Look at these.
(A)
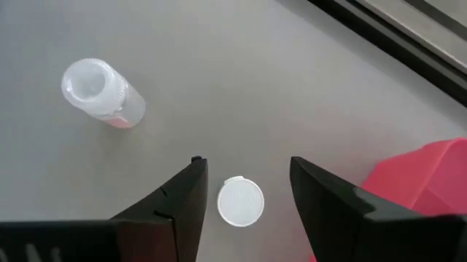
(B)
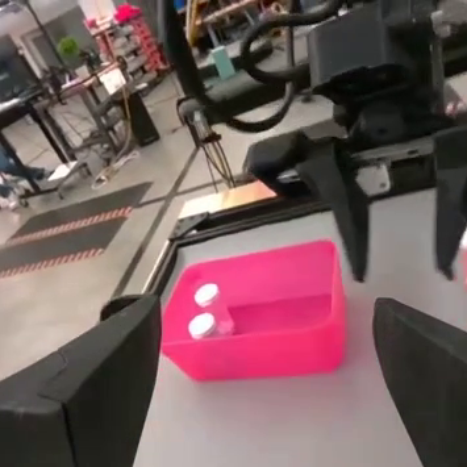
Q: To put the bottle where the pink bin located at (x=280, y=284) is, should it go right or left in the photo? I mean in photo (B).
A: right
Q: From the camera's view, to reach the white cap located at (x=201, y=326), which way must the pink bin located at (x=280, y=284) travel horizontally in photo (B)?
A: left
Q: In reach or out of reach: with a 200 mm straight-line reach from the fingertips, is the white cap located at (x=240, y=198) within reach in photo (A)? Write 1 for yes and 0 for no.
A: 1
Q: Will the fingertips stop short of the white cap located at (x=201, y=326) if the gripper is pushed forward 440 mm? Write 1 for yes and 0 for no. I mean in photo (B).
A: 0
